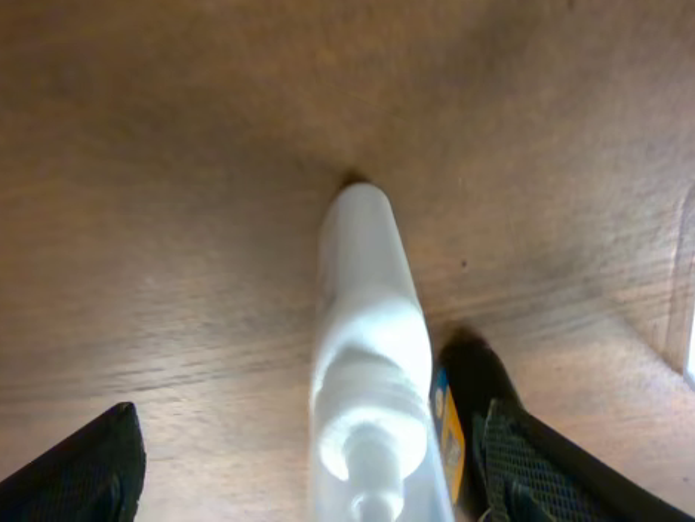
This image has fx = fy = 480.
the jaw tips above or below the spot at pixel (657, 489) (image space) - above
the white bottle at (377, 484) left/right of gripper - right
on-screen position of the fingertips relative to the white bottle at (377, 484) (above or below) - above
